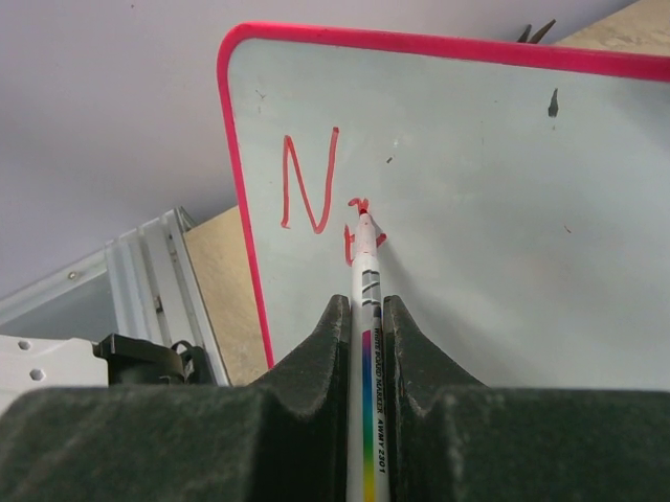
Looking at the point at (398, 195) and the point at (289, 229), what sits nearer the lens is the point at (398, 195).
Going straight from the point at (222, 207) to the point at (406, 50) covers 479 millimetres.
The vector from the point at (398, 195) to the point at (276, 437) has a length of 144 millimetres.
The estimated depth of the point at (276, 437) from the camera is 42 millimetres.
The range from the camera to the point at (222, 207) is 597 millimetres.
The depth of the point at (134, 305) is 501 millimetres.
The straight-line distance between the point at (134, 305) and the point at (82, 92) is 215 millimetres.
